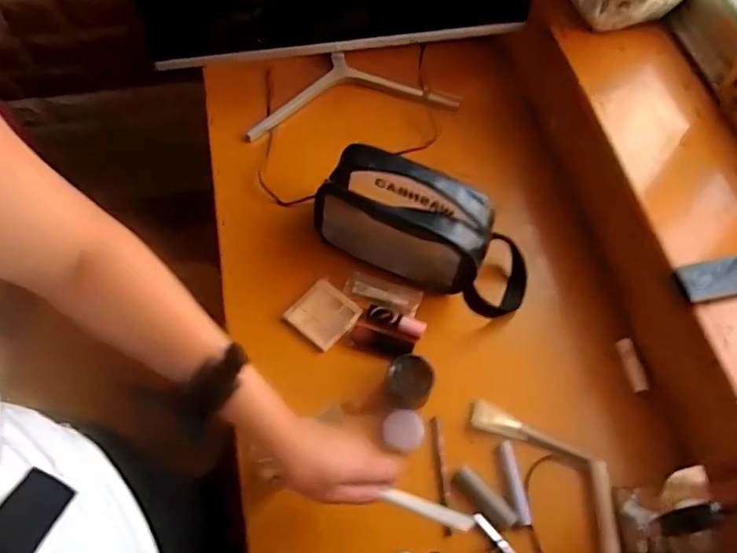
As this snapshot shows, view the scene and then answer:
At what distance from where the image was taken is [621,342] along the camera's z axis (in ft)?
2.341

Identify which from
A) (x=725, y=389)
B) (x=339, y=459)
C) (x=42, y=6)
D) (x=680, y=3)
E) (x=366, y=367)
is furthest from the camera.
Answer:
(x=42, y=6)

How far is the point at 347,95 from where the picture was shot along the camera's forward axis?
0.912 meters

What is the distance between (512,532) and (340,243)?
0.389 meters

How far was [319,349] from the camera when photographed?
2.312ft

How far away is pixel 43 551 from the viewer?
1.068 feet

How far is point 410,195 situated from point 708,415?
41.4cm

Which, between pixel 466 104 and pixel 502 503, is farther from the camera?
pixel 466 104

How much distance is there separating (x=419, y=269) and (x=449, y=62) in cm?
36.7

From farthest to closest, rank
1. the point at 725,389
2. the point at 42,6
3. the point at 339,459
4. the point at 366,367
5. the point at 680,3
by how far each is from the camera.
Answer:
1. the point at 42,6
2. the point at 680,3
3. the point at 366,367
4. the point at 725,389
5. the point at 339,459

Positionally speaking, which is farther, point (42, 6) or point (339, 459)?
point (42, 6)

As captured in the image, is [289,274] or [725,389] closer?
[725,389]

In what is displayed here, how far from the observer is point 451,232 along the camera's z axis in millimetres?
654

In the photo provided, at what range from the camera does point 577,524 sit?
2.033 ft

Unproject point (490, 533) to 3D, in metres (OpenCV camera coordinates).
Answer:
(0.125, 0.262, 0.595)

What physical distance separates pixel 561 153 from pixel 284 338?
0.455m

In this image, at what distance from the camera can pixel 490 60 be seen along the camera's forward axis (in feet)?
2.873

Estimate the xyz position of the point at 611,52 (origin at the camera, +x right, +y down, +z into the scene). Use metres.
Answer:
(0.333, -0.307, 0.800)

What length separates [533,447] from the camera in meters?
0.660

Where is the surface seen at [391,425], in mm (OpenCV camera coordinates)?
(26, 166, 650)

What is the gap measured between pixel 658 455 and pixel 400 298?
1.114ft

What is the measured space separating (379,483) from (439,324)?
269 millimetres

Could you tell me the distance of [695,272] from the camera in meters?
0.621
